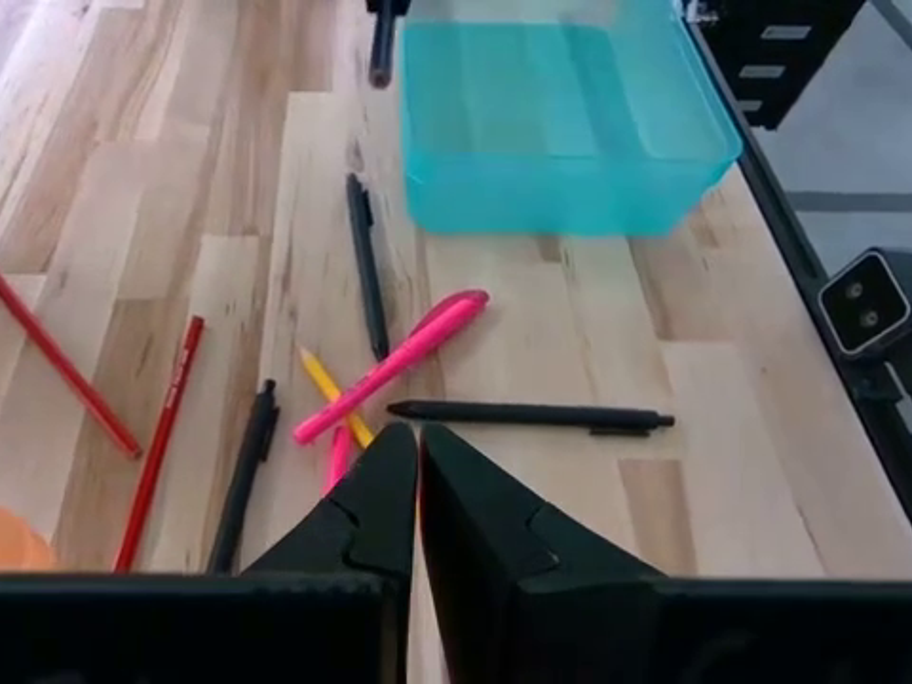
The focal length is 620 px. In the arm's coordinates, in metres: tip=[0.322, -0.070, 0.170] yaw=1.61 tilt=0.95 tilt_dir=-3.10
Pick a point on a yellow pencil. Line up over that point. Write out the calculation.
Yellow pencil: at (316, 371)
Where the gripper would land: (392, 636)
Gap right in the image ≈ -0.038 m
Gap up in the image ≈ 0.127 m
Image right, in the arm's axes = (cos(yaw), sin(yaw)) = (cos(1.61), sin(1.61)) = (-0.039, 0.999)
Image up, in the arm's axes = (-sin(yaw), cos(yaw)) = (-0.999, -0.039)
Move = gap right × image right + gap up × image up = -0.038 × (-0.039, 0.999) + 0.127 × (-0.999, -0.039) = (-0.125, -0.043) m
Goal = tip + move = (0.322, -0.070) + (-0.125, -0.043) = (0.197, -0.113) m
Length of the move = √((-0.125)² + (-0.043)²) = 0.132 m
Lined up already (within 0.02 m)? 0.132 ≥ 0.02, so no
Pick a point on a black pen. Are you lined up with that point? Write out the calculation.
Black pen: at (261, 424)
Where the gripper would land: (392, 636)
Gap right in the image ≈ -0.064 m
Gap up in the image ≈ 0.096 m
Image right, in the arm's axes = (cos(yaw), sin(yaw)) = (cos(1.61), sin(1.61)) = (-0.039, 0.999)
Image up, in the arm's axes = (-sin(yaw), cos(yaw)) = (-0.999, -0.039)
Move = gap right × image right + gap up × image up = -0.064 × (-0.039, 0.999) + 0.096 × (-0.999, -0.039) = (-0.093, -0.068) m
Goal = tip + move = (0.322, -0.070) + (-0.093, -0.068) = (0.229, -0.138) m
Length of the move = √((-0.093)² + (-0.068)²) = 0.115 m
Lined up (within 0.02 m)? 0.115 ≥ 0.02, so no
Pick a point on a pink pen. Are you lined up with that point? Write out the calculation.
Pink pen: at (451, 314)
Where the gripper would land: (392, 636)
Gap right in the image ≈ 0.034 m
Gap up in the image ≈ 0.159 m
Image right, in the arm's axes = (cos(yaw), sin(yaw)) = (cos(1.61), sin(1.61)) = (-0.039, 0.999)
Image up, in the arm's axes = (-sin(yaw), cos(yaw)) = (-0.999, -0.039)
Move = gap right × image right + gap up × image up = 0.034 × (-0.039, 0.999) + 0.159 × (-0.999, -0.039) = (-0.160, 0.028) m
Goal = tip + move = (0.322, -0.070) + (-0.160, 0.028) = (0.162, -0.042) m
Length of the move = √((-0.160)² + 0.028²) = 0.162 m
Lined up (within 0.02 m)? 0.162 ≥ 0.02, so no
